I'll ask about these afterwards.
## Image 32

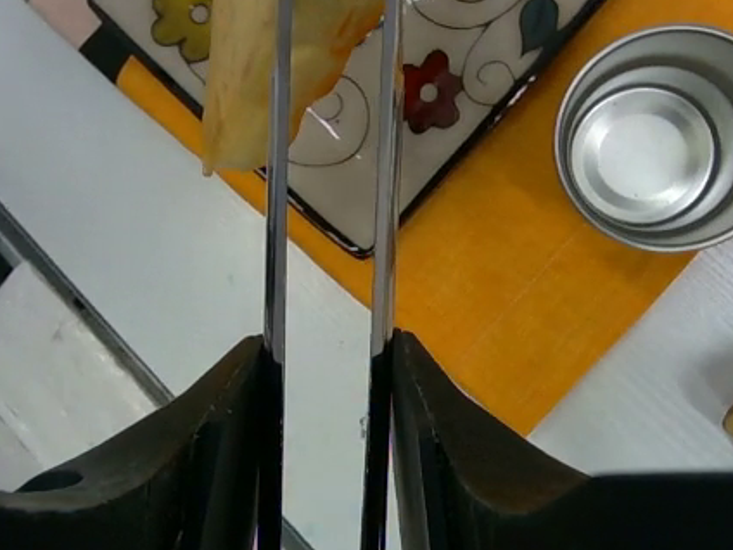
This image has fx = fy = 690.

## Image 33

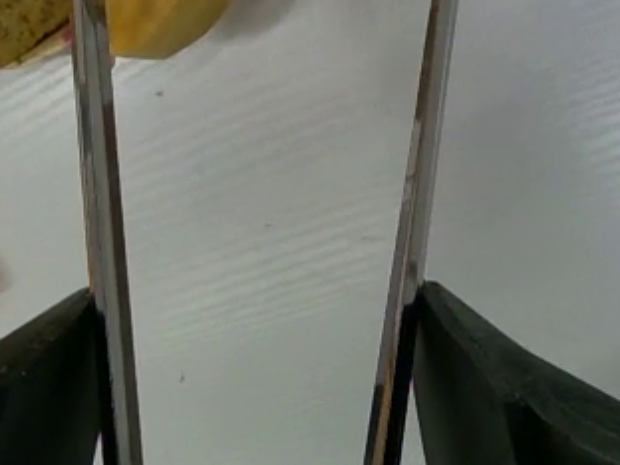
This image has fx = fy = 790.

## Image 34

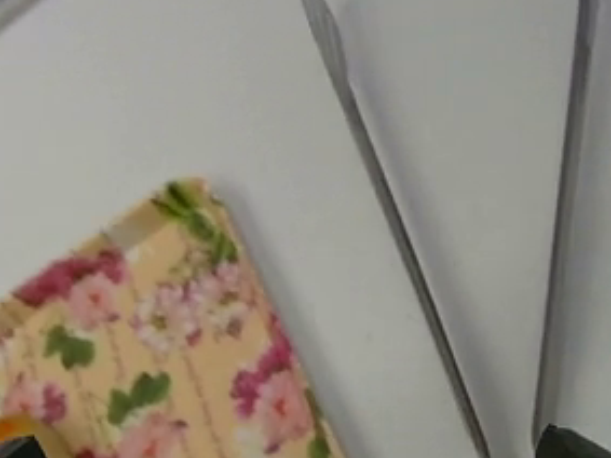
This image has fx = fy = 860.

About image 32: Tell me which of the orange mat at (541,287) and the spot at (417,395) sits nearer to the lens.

The spot at (417,395).

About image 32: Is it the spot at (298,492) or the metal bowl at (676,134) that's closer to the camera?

The metal bowl at (676,134).

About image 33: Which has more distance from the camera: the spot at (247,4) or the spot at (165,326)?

The spot at (165,326).

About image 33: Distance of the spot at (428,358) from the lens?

5.5 in.

